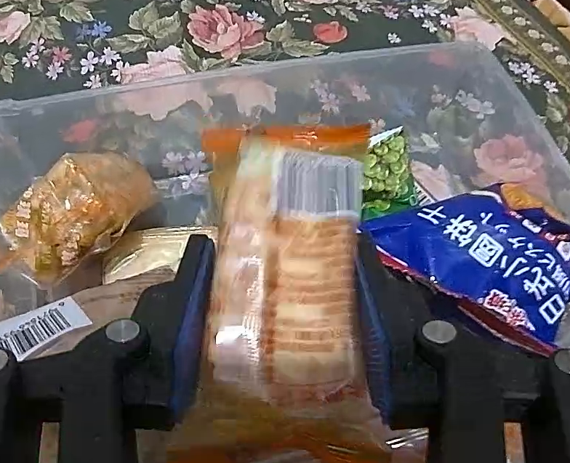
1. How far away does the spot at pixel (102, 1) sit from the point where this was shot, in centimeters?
28.1 centimeters
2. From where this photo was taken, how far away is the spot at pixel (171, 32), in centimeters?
26.9 centimeters
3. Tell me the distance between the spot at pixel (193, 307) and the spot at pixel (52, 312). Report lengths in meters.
0.051 meters
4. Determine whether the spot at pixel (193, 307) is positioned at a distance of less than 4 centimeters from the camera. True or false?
False
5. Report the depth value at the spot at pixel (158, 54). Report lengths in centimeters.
26.0 centimeters
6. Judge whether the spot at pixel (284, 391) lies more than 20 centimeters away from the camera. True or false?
False
